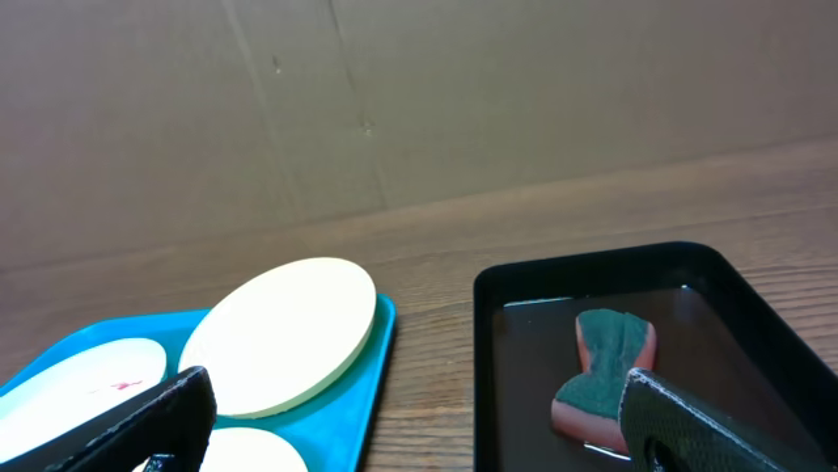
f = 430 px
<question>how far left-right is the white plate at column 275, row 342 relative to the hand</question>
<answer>I'd say 133 mm left.</answer>
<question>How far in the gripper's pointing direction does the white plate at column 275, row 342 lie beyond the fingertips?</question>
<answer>249 mm ahead.</answer>
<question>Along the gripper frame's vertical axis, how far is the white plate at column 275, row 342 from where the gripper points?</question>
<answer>It's 188 mm down.</answer>
